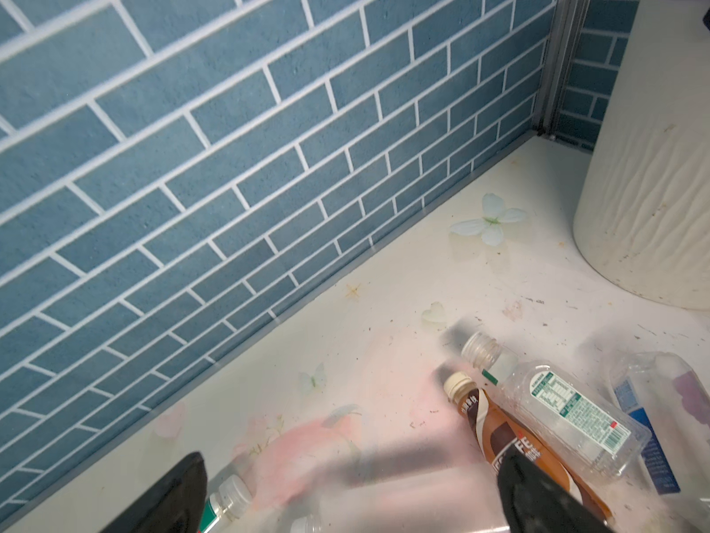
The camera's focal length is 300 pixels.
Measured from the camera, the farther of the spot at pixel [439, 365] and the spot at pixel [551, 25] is the spot at pixel [551, 25].
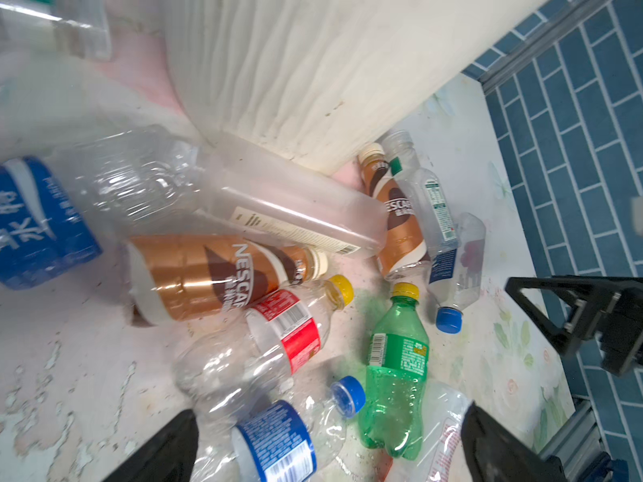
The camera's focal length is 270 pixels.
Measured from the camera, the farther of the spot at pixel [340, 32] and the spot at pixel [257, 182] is the spot at pixel [257, 182].
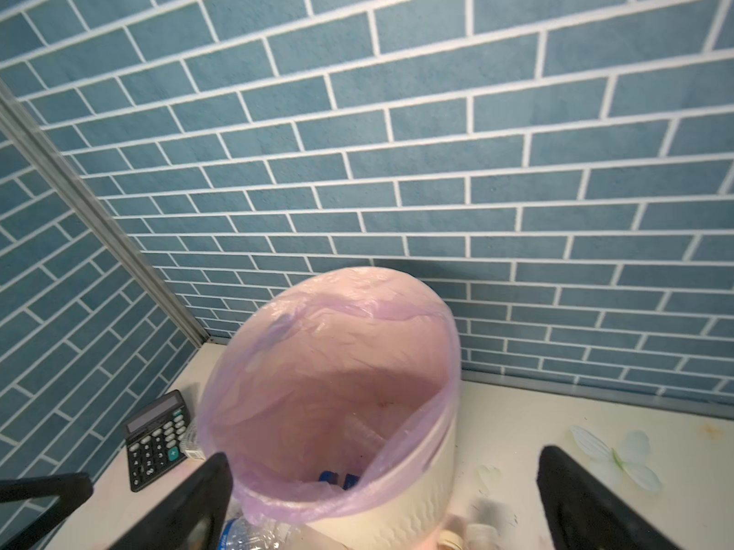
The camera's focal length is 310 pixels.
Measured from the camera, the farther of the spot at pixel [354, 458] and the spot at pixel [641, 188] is the spot at pixel [354, 458].
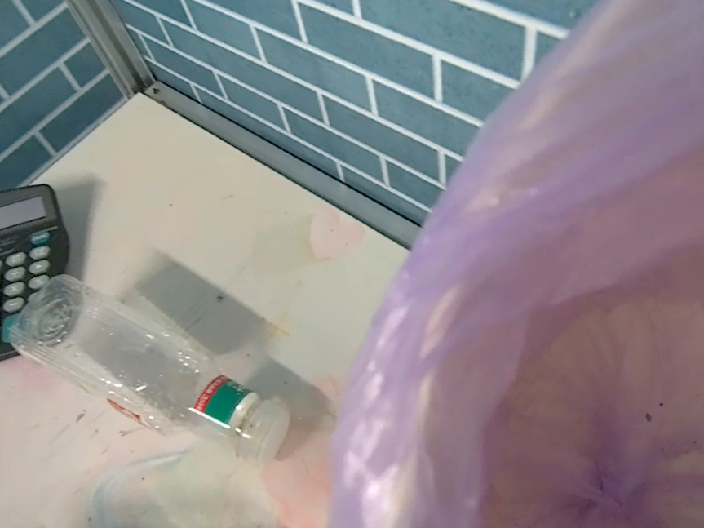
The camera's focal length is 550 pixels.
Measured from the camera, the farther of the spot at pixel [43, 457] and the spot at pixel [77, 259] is the spot at pixel [77, 259].
